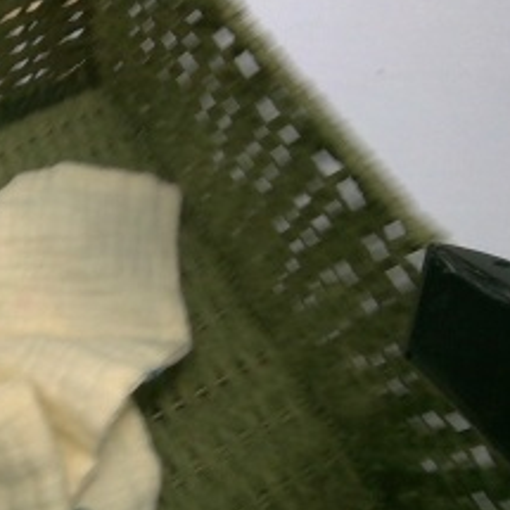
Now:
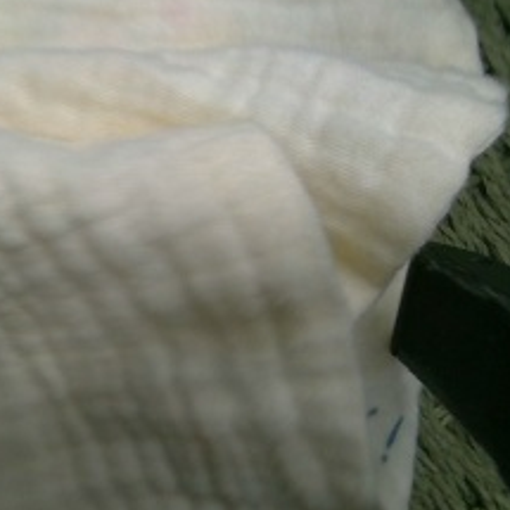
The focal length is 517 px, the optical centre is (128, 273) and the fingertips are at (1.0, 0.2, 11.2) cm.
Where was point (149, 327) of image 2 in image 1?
out of view
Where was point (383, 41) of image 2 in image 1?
[138, 313]
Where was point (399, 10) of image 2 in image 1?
[145, 299]
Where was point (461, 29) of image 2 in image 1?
[175, 310]
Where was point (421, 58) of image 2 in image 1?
[160, 323]
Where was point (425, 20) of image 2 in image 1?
[156, 305]
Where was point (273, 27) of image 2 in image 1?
[78, 308]
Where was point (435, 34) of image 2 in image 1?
[162, 312]
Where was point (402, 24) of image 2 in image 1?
[146, 306]
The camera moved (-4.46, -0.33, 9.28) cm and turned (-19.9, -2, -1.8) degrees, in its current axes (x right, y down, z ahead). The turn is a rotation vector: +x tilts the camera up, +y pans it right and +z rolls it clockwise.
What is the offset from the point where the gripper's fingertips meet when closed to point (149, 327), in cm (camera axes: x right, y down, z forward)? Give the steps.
Match in image 1: out of view, so can't triangulate
Estimated depth ~ 8.9 cm
Right of the camera = (x - centre x) * depth / focal length = (149 - 128) * 8.9 / 517 = 0.4 cm
Down from the camera = (y - centre y) * depth / focal length = (327 - 273) * 8.9 / 517 = 0.9 cm
Offset = (right, down, depth) - fingertips = (0.4, 0.9, 8.9) - (1.0, 0.2, 11.2) = (-0.6, 0.7, -2.3) cm
Would the fingertips close on that exact spot? yes
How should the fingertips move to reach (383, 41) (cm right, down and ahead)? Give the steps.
Match in image 1: (138, 313)
Lens distortion: small
With the camera's turn undone = (138, 313) rotated by (19.9, 2, 1.8) degrees = (159, 130)
Disparity in x = 159 - 383 = -224 px
Pixels from centre = 159 - 128 = 31 px
Depth = (focal length * move right - pixels from centre * move ahead) / disparity = (517 * (-4.46) - 31 * 9.28) / (-224) = (-2305.82 - 287.68) / (-224) = -2593.5 / (-224) = 11.6 cm
Right of the camera = (x - centre x) * depth / focal length = (383 - 128) * 11.6 / 517 = 5.7 cm
Down from the camera = (y - centre y) * depth / focal length = (41 - 273) * 11.6 / 517 = -5.2 cm
Offset = (right, down, depth) - fingertips = (5.7, -5.2, 11.6) - (1.0, 0.2, 11.2) = (4.7, -5.4, 0.4) cm
Would the fingertips close on that exact spot? no
